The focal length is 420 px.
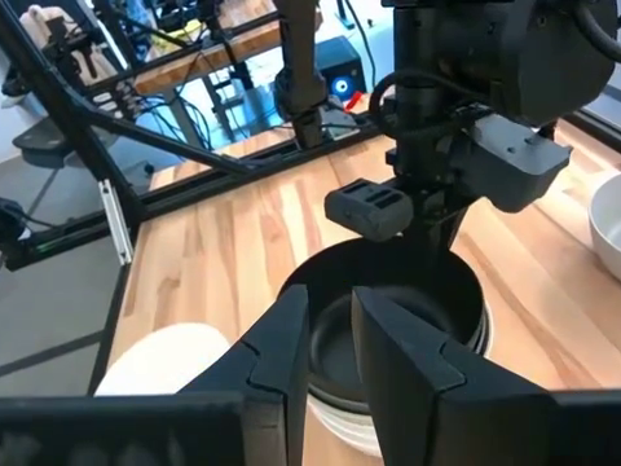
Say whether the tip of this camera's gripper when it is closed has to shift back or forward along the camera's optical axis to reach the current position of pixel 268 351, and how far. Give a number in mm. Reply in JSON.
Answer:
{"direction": "back", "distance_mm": 40}

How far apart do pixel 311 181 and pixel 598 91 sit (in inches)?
20.88

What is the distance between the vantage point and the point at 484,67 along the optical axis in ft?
0.680

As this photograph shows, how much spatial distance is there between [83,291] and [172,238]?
169.7 centimetres

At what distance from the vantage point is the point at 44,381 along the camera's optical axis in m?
1.717

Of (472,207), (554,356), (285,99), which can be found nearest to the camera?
(554,356)

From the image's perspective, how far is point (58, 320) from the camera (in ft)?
6.540

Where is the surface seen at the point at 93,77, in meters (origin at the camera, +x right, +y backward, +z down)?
(-0.936, -1.769, -0.673)

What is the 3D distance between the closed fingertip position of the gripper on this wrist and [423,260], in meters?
0.261

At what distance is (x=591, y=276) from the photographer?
1.426ft

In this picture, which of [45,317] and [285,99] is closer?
[285,99]

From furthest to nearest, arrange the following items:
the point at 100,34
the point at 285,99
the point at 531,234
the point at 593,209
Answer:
the point at 100,34 → the point at 285,99 → the point at 531,234 → the point at 593,209

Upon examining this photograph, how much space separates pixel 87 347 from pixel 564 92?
6.614 ft

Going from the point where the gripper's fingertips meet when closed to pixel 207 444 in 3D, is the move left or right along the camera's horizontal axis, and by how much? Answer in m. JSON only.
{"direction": "left", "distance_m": 0.016}

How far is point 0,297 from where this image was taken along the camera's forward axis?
2.296 metres

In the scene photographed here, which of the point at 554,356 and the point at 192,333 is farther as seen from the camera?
the point at 192,333

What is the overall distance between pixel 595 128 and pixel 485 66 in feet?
1.634

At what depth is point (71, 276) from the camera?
2252 millimetres

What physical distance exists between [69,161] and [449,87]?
8.596ft

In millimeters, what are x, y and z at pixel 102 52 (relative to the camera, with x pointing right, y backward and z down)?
(-895, -1765, -777)

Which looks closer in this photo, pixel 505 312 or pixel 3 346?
pixel 505 312

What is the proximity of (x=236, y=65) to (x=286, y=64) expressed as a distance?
3.888 ft

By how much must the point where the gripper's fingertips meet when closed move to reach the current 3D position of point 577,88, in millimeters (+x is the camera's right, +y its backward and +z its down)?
(122, -95, -88)

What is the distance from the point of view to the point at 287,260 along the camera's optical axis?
0.589m

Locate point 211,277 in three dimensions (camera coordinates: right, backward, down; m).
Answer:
(-0.145, -0.610, 0.065)

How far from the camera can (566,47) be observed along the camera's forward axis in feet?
0.634

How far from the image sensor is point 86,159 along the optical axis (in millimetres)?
689
